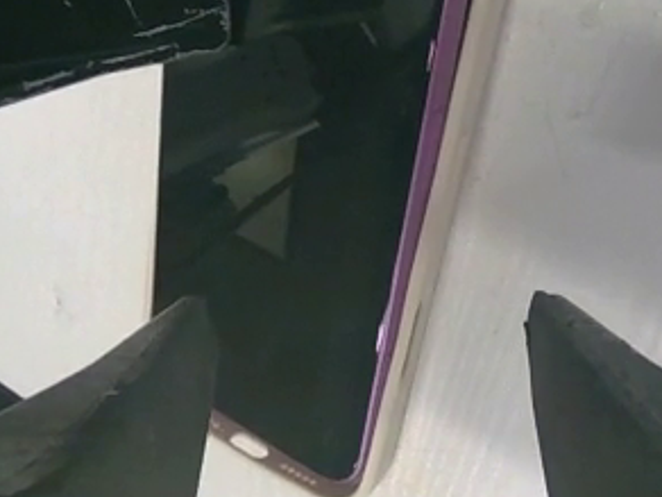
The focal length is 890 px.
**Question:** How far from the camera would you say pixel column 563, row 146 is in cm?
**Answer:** 17.3 cm

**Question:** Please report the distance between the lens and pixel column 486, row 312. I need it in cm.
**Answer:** 19.3 cm

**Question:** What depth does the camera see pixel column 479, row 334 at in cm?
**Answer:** 19.5 cm

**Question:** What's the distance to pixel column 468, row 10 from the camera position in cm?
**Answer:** 16.1 cm

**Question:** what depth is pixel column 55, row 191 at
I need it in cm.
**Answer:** 26.2 cm

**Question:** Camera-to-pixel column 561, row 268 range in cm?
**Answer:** 18.0 cm

